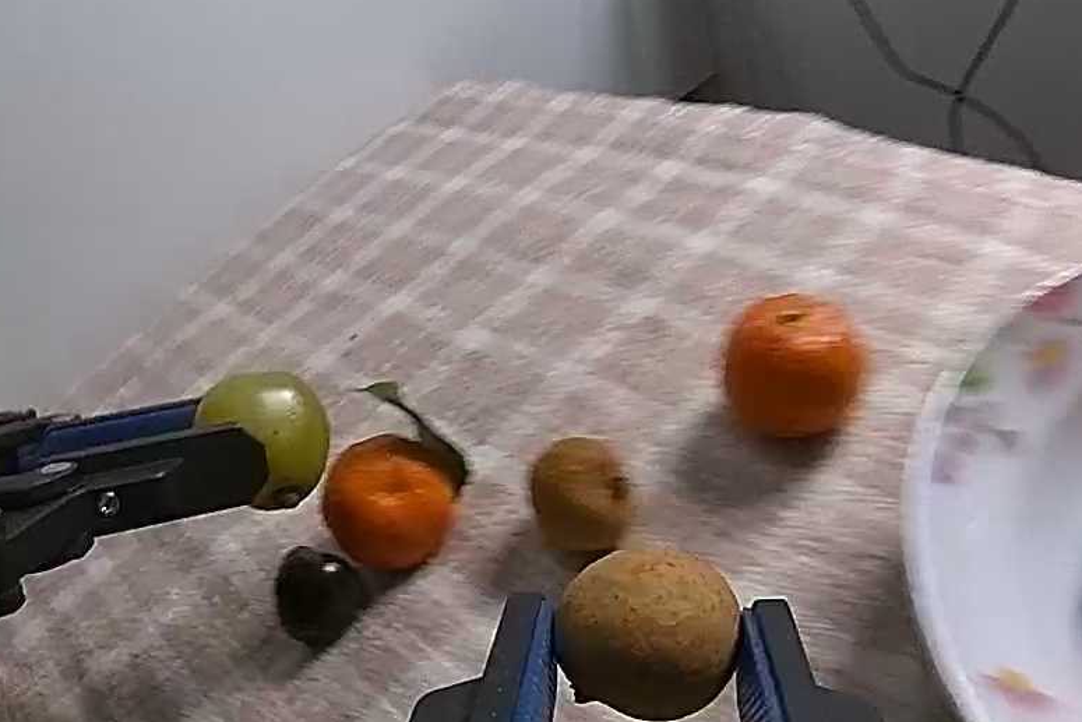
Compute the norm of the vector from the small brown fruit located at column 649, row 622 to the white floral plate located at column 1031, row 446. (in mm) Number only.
119
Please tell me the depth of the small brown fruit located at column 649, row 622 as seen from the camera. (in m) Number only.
0.111
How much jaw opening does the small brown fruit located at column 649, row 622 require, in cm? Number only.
2.4
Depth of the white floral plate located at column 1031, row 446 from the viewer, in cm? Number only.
18.7
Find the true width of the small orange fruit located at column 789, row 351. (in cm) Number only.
3.7
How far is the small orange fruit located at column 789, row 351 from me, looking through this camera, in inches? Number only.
8.5
